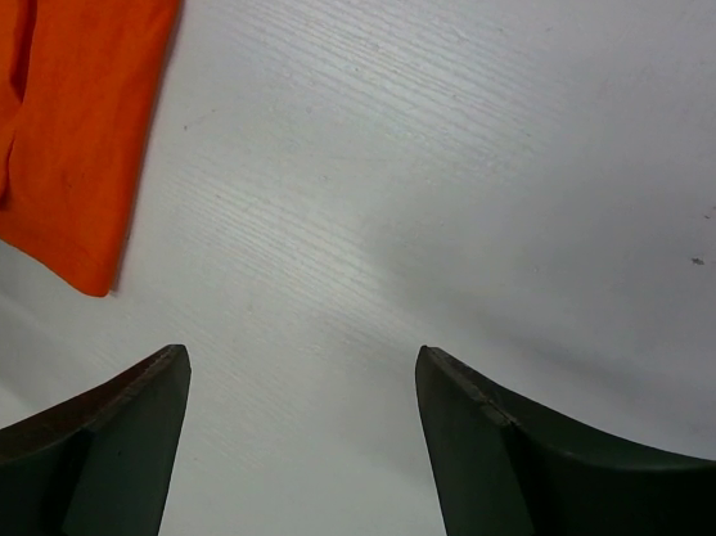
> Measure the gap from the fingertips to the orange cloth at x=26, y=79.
234 mm
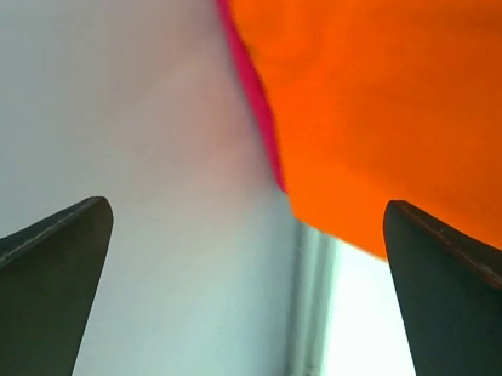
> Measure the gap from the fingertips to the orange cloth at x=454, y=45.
132 mm
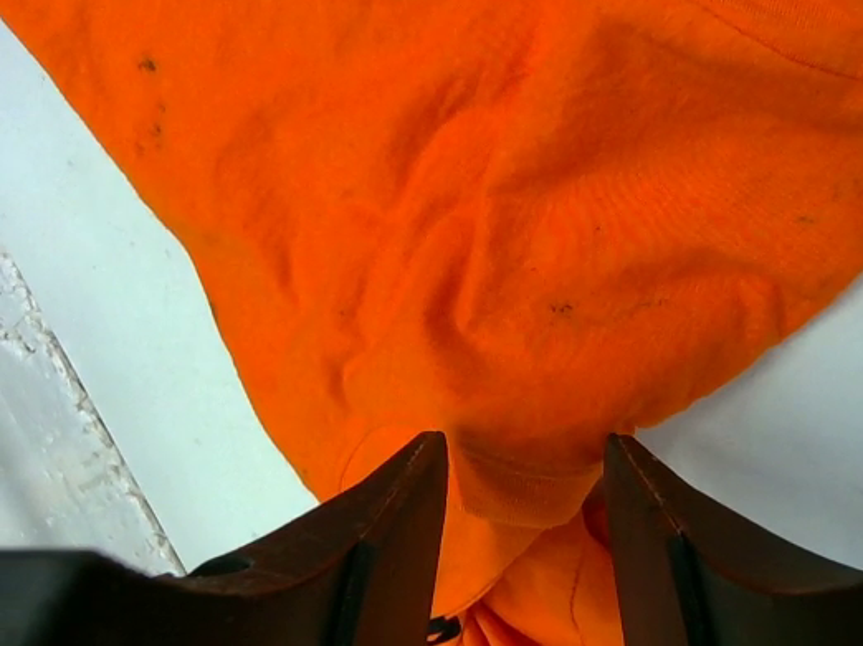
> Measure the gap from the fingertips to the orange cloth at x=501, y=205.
57 mm
